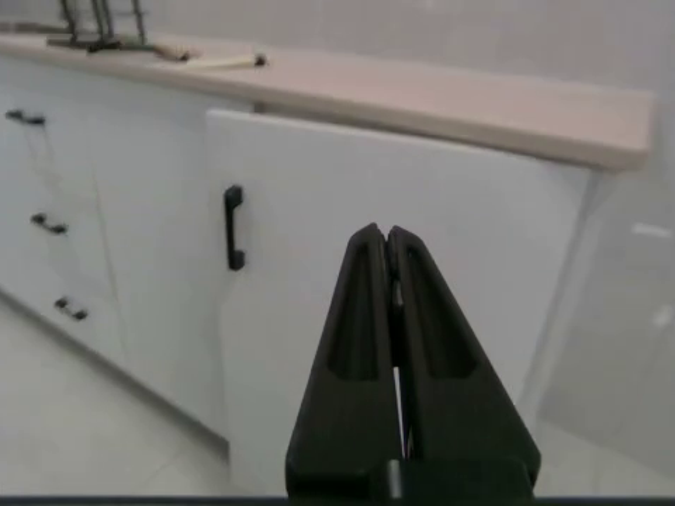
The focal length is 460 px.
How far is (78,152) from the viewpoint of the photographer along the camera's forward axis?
944 millimetres

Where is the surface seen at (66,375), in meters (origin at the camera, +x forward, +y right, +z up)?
(1.187, -0.683, -0.312)

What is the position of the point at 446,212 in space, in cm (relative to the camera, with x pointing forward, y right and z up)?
(48.0, 11.5, 4.1)

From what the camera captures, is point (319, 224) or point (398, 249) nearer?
point (398, 249)

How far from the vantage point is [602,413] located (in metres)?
1.097

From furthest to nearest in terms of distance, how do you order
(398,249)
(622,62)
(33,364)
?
(33,364) → (622,62) → (398,249)

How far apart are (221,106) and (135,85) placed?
20.5cm

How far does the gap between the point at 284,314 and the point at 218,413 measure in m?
0.397

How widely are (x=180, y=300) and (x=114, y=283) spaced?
0.835 ft

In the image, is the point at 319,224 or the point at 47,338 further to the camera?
the point at 47,338

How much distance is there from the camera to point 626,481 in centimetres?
97.9

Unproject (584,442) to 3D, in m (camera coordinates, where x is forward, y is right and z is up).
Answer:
(1.062, 0.585, -0.449)

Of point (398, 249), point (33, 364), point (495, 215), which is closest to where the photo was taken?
point (398, 249)

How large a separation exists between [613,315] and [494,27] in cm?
68.0

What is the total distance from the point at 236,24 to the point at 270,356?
3.669 feet

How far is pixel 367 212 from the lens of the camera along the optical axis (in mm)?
537

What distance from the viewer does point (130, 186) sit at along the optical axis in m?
0.857

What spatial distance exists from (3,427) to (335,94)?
1070 mm

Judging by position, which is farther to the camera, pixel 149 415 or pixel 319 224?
pixel 149 415

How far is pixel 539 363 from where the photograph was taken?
490mm

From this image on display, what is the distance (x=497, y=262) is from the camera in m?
0.464

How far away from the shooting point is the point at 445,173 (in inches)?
18.39

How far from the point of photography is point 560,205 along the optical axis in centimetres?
41.1
